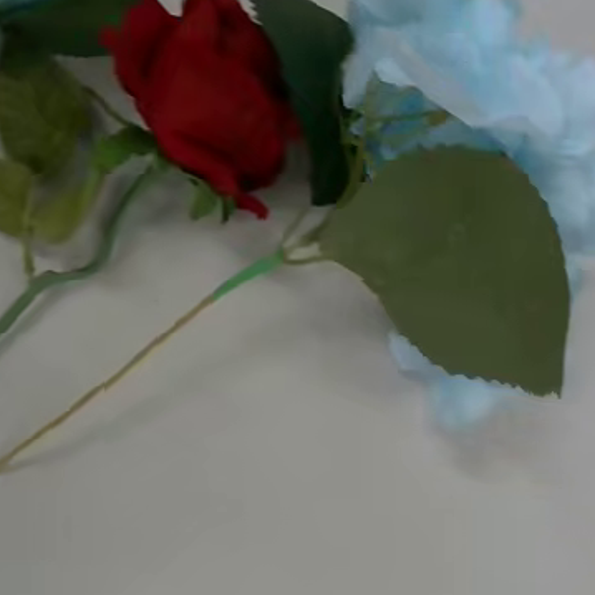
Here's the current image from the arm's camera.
(1) Teleop here, how wide is the red rose so I can set the jaws in m?
Solution: 0.052
(2) Could you tell me how long the red rose is in the real world in m?
Solution: 0.080
(3) what's the real distance the large green leaf seen at (x=310, y=48) to the red rose seen at (x=211, y=90)
(in m)
Solution: 0.039
